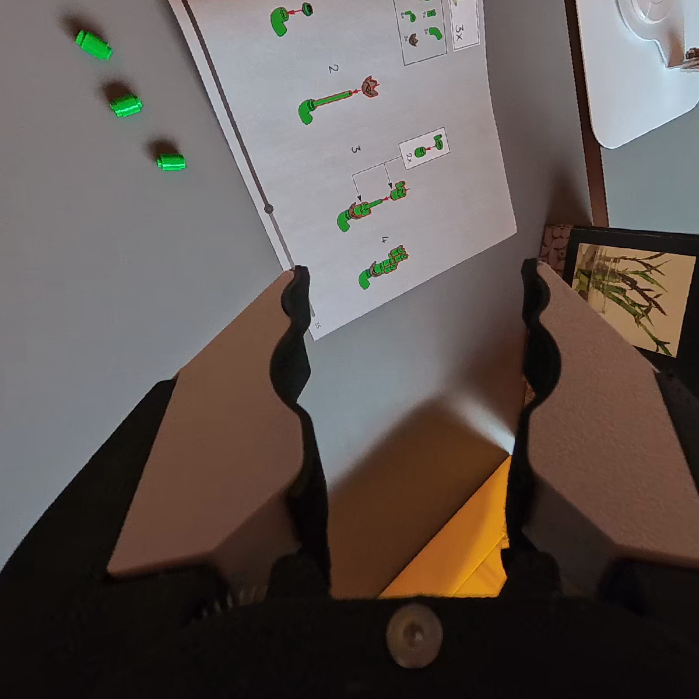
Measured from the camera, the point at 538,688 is 4.7 centimeters away.
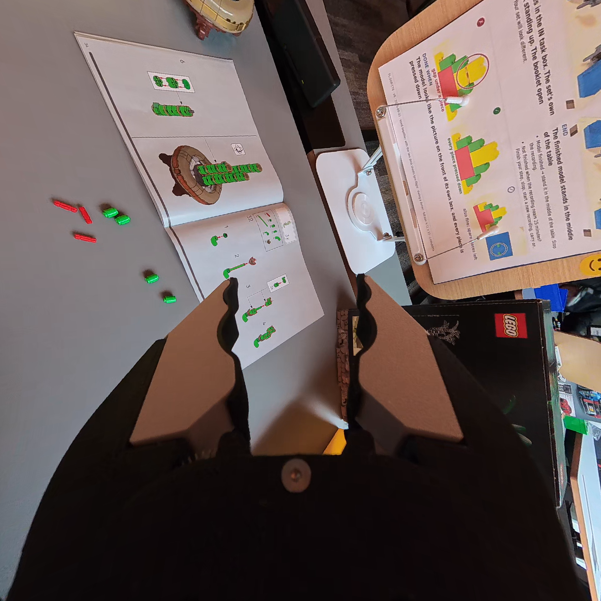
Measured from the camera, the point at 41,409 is 21.7 centimeters away.
